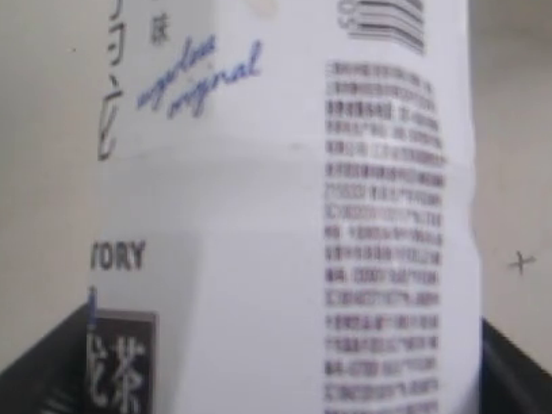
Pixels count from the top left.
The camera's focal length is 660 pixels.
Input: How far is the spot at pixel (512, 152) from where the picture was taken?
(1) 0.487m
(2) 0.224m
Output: (2)
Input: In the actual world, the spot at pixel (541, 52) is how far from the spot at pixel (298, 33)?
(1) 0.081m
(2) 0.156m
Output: (2)
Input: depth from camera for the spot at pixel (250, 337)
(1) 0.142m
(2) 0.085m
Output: (2)
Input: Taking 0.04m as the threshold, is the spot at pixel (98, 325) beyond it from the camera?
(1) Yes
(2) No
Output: (1)
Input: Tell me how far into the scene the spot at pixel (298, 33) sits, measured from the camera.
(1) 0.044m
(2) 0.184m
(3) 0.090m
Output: (3)
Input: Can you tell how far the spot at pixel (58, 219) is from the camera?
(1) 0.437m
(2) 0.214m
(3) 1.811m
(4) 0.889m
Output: (2)
